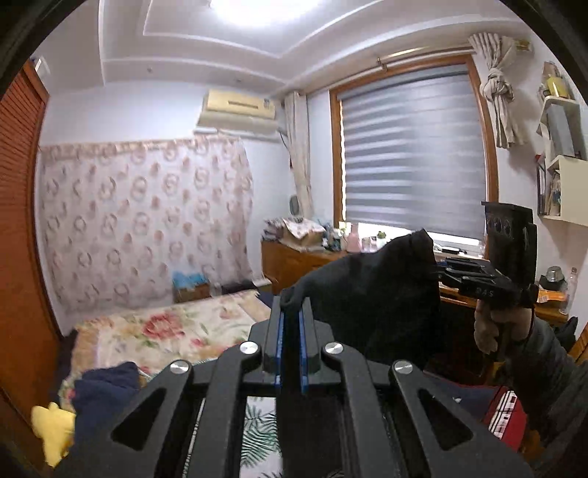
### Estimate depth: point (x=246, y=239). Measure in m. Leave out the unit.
2.42

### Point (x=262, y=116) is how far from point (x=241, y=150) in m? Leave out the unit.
0.44

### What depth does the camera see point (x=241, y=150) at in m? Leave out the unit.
2.21

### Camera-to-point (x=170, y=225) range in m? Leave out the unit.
1.90

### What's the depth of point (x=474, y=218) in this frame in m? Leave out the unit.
1.22

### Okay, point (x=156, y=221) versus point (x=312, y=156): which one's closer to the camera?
point (x=156, y=221)

